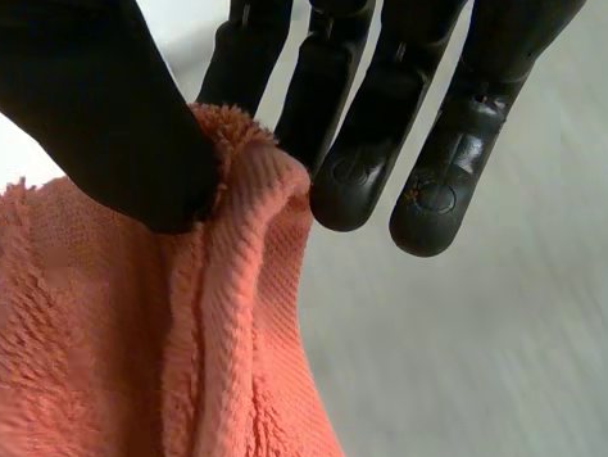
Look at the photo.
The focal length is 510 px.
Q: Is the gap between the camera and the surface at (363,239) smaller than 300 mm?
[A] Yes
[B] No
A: B
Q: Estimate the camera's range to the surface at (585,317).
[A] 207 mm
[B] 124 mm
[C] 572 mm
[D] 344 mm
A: C
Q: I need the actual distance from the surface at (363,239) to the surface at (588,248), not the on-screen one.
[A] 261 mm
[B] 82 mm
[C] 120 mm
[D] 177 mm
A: A
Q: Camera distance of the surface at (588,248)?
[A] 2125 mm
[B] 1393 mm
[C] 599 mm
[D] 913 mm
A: C
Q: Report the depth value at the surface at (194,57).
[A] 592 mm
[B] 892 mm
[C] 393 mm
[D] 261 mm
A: B
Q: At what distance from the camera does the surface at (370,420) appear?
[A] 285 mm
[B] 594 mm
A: B
